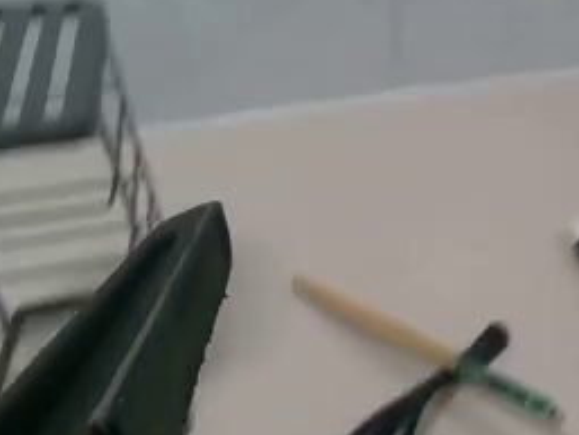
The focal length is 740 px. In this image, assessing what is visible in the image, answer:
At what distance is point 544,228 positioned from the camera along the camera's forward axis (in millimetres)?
579

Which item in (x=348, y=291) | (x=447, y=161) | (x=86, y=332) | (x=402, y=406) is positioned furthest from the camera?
(x=447, y=161)

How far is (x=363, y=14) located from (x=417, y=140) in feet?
0.471

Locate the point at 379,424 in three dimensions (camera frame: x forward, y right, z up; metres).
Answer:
(0.384, 0.047, -0.109)

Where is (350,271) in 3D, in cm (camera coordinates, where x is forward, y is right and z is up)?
(55.6, 4.6, -4.0)

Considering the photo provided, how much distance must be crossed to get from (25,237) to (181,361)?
567 millimetres

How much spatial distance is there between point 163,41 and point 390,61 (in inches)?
9.02

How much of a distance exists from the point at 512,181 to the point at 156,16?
0.368 m

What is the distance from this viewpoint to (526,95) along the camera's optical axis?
0.799 meters

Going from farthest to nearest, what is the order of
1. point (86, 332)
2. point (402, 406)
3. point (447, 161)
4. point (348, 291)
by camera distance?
1. point (447, 161)
2. point (348, 291)
3. point (402, 406)
4. point (86, 332)

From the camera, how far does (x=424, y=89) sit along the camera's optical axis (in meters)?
0.825

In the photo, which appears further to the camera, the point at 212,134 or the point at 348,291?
the point at 212,134

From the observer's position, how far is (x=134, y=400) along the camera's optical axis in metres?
0.094

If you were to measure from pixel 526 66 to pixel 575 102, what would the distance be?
8.0 centimetres

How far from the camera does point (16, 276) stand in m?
0.601

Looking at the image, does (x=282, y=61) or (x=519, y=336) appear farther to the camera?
(x=282, y=61)

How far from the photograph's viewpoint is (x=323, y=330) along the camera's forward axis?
1.647 feet

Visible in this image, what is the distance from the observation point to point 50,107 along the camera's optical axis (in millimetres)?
352

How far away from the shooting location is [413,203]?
63.3cm

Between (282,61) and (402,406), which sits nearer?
(402,406)

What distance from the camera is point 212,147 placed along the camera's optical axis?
2.513ft

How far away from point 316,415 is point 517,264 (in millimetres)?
203

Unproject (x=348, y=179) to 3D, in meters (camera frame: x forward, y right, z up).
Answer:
(0.685, 0.055, 0.035)
